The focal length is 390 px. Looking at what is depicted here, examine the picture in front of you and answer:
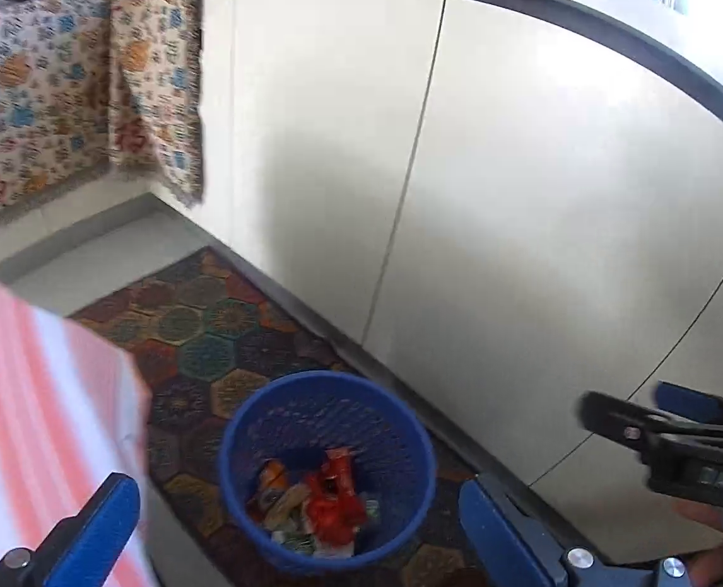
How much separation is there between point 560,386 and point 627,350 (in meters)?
0.125

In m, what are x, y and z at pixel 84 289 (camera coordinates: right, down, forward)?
(-0.715, -0.039, 0.823)

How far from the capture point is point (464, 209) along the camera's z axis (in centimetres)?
50.5

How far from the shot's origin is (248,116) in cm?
66.6

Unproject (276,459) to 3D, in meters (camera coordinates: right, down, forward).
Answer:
(-0.130, 0.259, 0.551)

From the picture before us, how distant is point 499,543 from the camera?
78 mm

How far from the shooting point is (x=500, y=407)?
59.8 cm

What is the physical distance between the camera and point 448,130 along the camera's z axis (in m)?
0.466

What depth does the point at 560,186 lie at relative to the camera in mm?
409

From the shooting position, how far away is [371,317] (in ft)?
2.342

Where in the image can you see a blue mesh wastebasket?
(327, 471)

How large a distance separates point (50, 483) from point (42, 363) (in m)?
0.084

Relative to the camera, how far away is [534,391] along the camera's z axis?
542 mm

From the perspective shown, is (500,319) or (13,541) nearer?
(13,541)

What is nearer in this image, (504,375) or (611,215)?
(611,215)

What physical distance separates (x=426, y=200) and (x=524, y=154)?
0.162m

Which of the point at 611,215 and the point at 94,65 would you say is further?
the point at 94,65

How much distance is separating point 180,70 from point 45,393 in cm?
77.0

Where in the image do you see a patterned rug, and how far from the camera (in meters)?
(204,334), 0.801 meters
